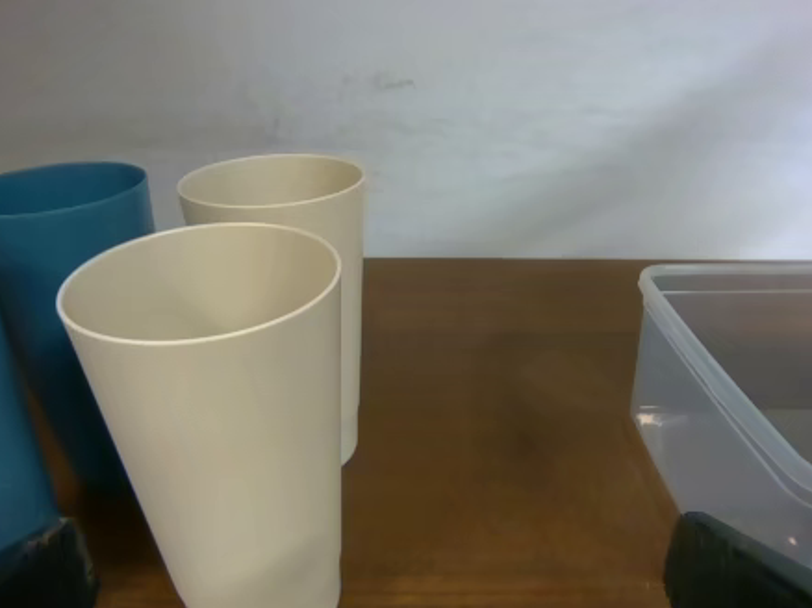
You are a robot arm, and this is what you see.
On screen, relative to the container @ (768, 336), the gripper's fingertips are lower.
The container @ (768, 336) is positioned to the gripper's right.
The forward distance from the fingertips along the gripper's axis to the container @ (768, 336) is 10 inches.
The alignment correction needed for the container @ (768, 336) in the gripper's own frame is 9 inches to the right and 4 inches down.
